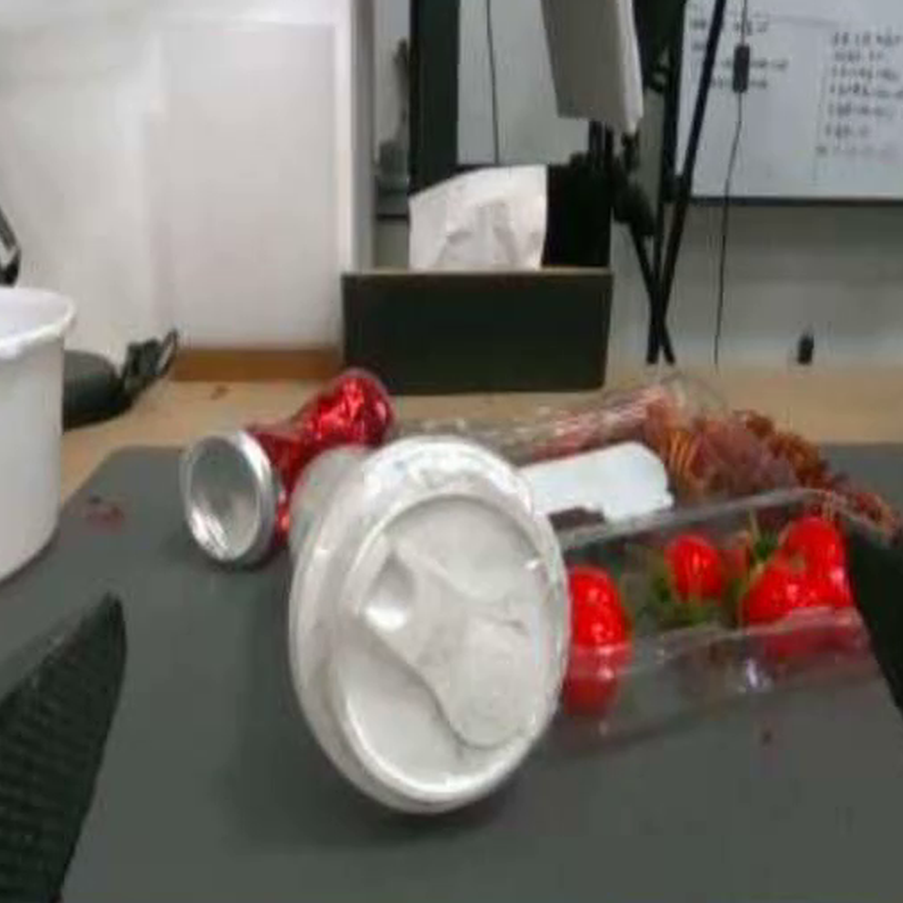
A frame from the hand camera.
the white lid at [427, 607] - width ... 3.4 in
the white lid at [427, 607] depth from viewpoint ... 10.3 in
